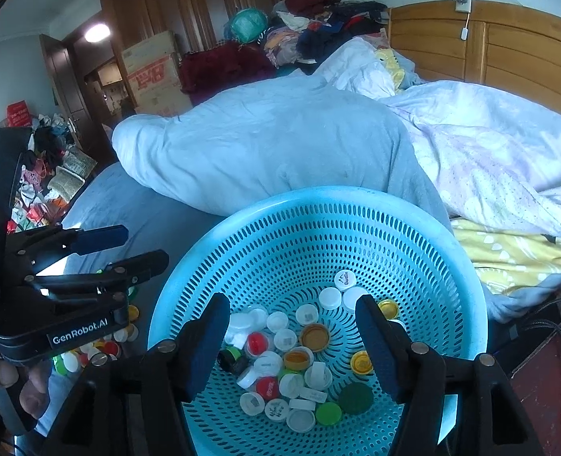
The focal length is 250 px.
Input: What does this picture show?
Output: A black gripper is held over a round light-blue basket containing white, red, green and gold caps, set on a bed with rumpled blue bedding and a heap of clothes in the background.
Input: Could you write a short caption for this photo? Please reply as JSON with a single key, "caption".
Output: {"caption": "A black gripper reaches over a blue perforated basket of bottle caps on a bed"}
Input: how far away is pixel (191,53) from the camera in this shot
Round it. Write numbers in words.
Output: one hundred forty-nine centimetres
